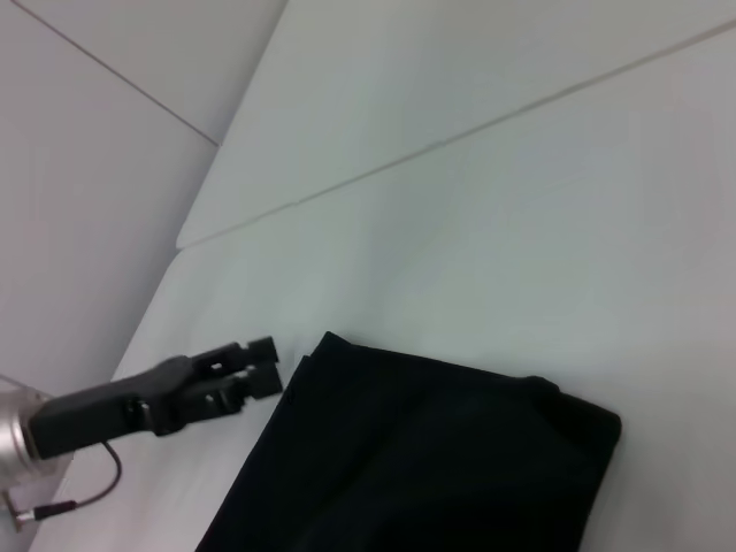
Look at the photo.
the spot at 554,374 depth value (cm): 32.7
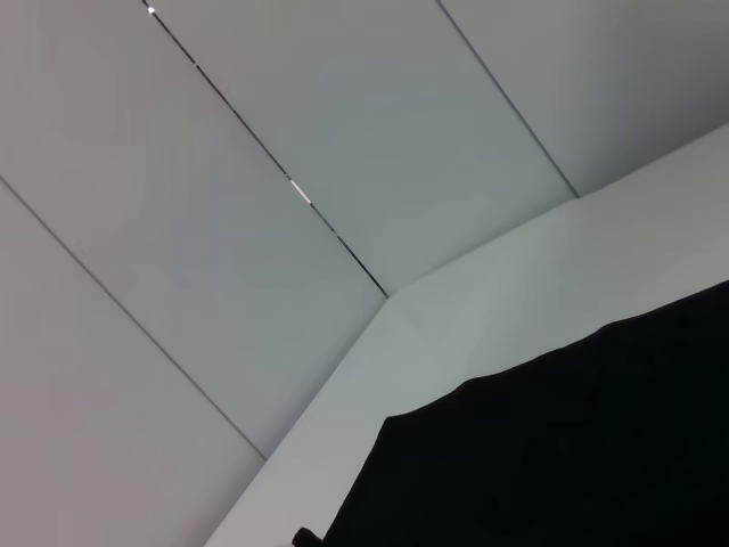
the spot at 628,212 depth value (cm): 83.8
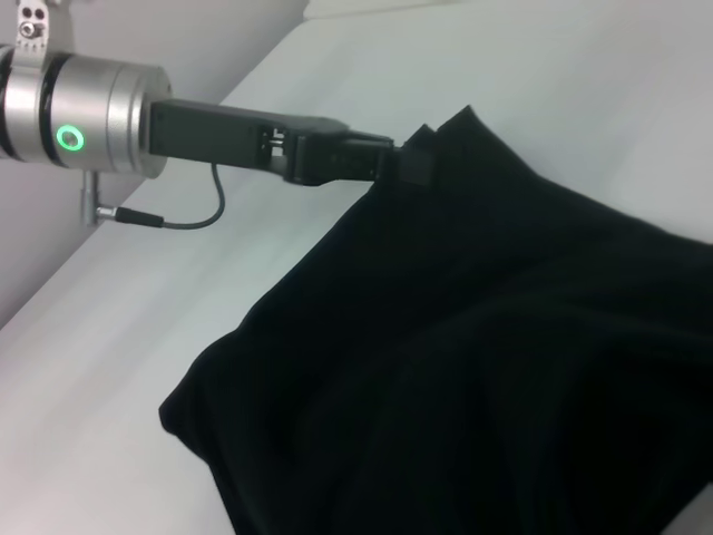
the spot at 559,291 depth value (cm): 29.6
